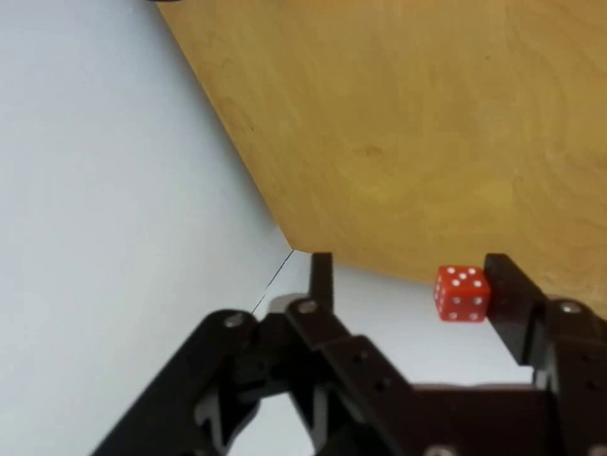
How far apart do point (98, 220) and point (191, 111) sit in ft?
0.498

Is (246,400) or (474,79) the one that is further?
(474,79)

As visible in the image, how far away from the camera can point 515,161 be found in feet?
1.095

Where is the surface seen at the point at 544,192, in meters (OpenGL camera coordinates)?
(0.180, 0.027, -0.341)

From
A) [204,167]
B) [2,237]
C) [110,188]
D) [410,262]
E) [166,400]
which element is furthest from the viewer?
[204,167]

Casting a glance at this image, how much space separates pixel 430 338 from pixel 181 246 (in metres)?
0.305

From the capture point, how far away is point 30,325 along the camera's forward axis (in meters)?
0.425

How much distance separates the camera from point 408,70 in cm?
32.5

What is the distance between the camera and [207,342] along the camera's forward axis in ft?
0.353

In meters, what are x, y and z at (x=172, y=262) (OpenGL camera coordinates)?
(-0.149, -0.039, -0.537)

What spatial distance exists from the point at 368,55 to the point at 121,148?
26.3 centimetres

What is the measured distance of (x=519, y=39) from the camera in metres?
0.269

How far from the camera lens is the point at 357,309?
0.581 m

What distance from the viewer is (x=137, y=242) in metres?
0.495

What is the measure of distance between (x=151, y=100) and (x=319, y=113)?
0.597ft

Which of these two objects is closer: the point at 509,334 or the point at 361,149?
the point at 509,334

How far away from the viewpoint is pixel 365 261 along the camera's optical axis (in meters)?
0.558
